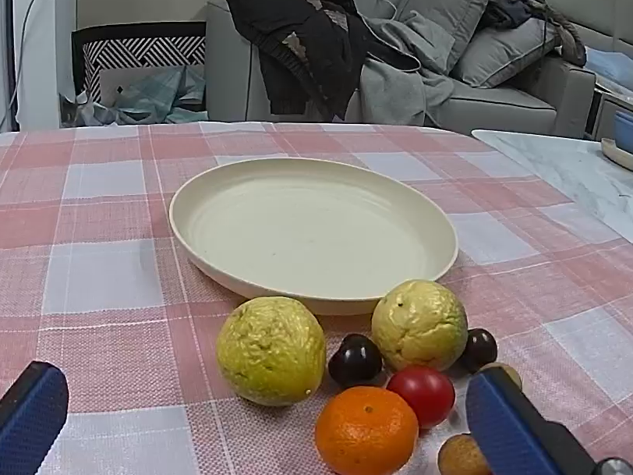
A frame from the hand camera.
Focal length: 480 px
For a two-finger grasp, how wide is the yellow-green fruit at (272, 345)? 46 mm
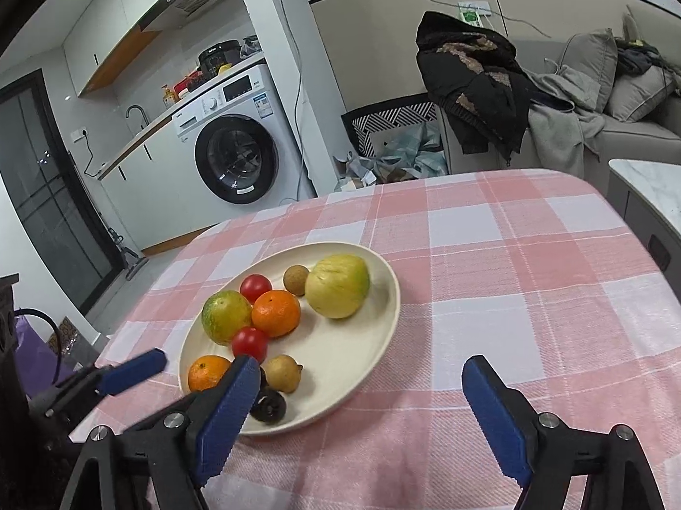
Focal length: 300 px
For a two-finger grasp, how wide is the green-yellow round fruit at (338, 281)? 48 mm
